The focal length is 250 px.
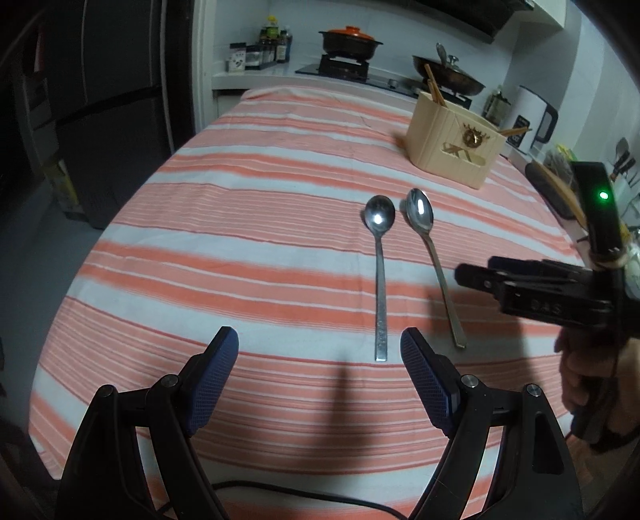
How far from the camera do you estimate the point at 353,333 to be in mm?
182

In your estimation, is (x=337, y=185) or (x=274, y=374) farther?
(x=337, y=185)

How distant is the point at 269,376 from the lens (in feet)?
0.50

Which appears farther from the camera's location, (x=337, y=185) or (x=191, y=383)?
(x=337, y=185)

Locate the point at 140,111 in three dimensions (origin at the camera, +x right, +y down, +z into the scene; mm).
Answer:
(-603, -522, 557)

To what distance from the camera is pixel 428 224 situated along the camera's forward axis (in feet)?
0.87

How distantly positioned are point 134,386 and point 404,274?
24.8cm

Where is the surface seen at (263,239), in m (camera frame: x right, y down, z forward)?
(-0.051, -0.023, 0.229)

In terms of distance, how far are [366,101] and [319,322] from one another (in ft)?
2.05

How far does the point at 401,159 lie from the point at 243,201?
285 millimetres

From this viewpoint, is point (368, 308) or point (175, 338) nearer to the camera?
point (175, 338)

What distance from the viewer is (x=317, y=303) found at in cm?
19.3

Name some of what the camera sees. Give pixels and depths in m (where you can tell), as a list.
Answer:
- kettle (534, 119)
- smaller spoon (380, 275): 0.220 m
- larger spoon (433, 260): 0.244 m
- orange lid (352, 32)
- table (239, 239): 0.223 m
- cream utensil holder (452, 144): 0.330 m

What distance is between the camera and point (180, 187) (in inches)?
10.39

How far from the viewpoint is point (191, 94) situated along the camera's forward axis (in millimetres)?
538

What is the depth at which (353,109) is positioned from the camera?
543 millimetres

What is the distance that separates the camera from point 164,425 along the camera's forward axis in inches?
1.93

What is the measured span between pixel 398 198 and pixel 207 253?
24.0cm
